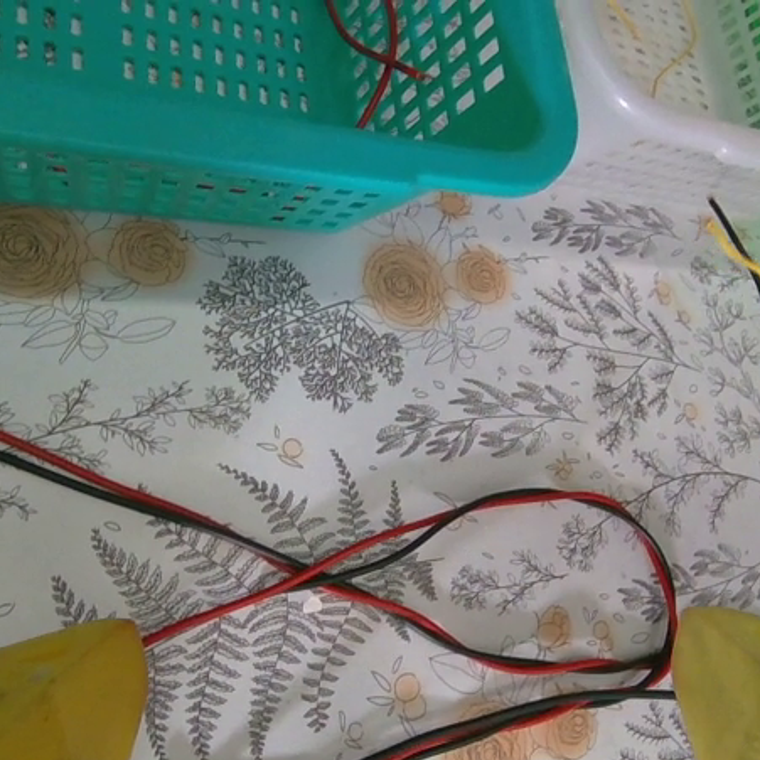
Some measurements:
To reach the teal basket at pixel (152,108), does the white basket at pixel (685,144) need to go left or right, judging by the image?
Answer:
left
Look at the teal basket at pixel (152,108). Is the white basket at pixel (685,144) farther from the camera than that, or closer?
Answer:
farther
